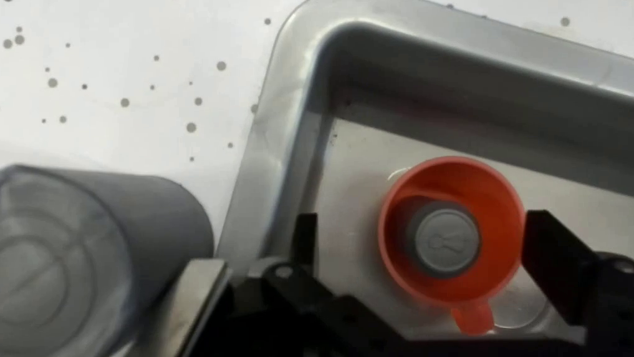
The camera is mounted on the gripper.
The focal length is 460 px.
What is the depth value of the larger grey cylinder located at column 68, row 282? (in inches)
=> 3.8 inches
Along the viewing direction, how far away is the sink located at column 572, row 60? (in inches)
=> 5.8 inches
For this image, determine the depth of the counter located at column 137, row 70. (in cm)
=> 15.6 centimetres
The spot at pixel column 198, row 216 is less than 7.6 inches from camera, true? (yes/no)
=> yes
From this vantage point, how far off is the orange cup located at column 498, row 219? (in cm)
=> 17.4 centimetres
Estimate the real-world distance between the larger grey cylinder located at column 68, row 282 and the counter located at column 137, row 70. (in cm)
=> 8.3 centimetres
